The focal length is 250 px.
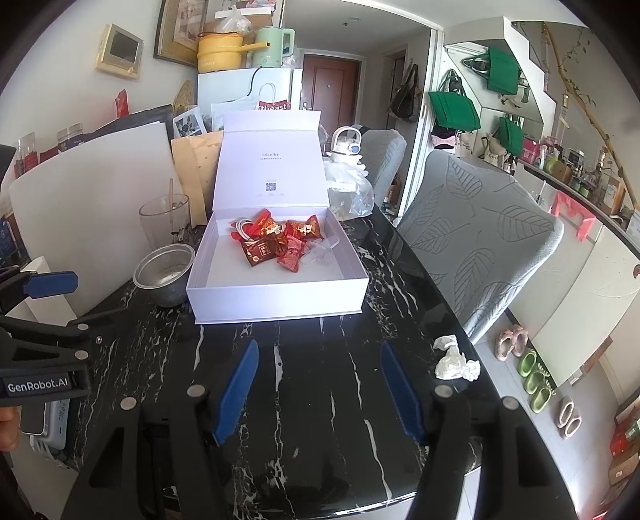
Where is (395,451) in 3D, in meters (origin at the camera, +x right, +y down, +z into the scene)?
(0.074, 0.169, 0.185)

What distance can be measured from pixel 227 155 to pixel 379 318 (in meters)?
0.44

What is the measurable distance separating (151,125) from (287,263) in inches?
14.82

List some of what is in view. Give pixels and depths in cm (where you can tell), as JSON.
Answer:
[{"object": "steel bowl", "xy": [164, 272], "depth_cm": 32.8}, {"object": "crumpled white tissue", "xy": [456, 360], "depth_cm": 25.0}, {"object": "grey chair", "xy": [480, 236], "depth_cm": 44.5}, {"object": "open white gift box", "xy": [280, 304], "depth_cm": 29.2}, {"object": "glass cup", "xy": [164, 220]}]

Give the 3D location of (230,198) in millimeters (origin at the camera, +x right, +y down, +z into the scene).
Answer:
(-167, -148, 426)

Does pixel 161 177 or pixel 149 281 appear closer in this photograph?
pixel 149 281

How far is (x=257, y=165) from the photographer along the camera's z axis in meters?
0.46

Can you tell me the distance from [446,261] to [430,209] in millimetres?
161

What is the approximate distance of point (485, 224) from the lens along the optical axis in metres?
0.44

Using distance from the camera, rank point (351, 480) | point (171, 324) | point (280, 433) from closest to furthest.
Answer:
point (351, 480)
point (280, 433)
point (171, 324)

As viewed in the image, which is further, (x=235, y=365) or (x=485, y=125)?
(x=485, y=125)

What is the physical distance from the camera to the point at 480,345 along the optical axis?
1231mm

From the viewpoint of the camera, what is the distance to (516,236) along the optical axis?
35.9 cm

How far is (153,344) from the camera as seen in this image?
0.821 feet

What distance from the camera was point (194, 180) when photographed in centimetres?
42.1

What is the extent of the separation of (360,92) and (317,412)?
4.27 m

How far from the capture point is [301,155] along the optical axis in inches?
18.98

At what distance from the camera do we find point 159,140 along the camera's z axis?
344mm
